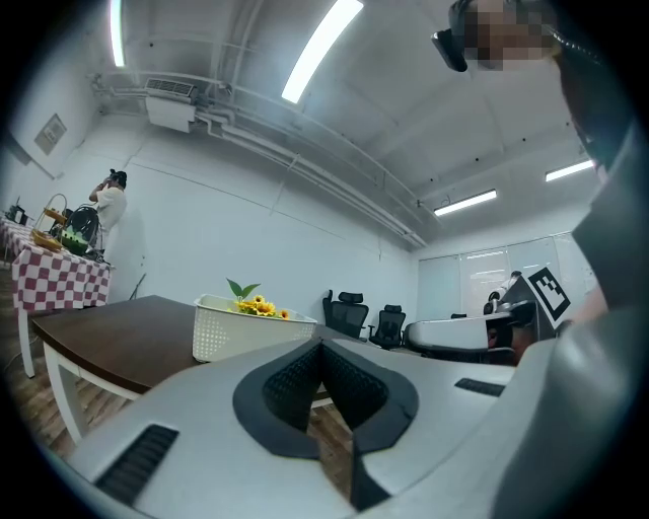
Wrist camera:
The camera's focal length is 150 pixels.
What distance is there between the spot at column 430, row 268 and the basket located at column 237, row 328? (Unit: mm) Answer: 4202mm.
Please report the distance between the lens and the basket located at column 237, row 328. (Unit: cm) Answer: 32.1cm.
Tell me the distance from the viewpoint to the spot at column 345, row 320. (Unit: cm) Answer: 186.6cm.
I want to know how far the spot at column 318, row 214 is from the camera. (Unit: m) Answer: 2.623m.
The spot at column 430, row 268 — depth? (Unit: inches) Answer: 133.1in.
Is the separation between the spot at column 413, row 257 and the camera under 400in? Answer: Yes.
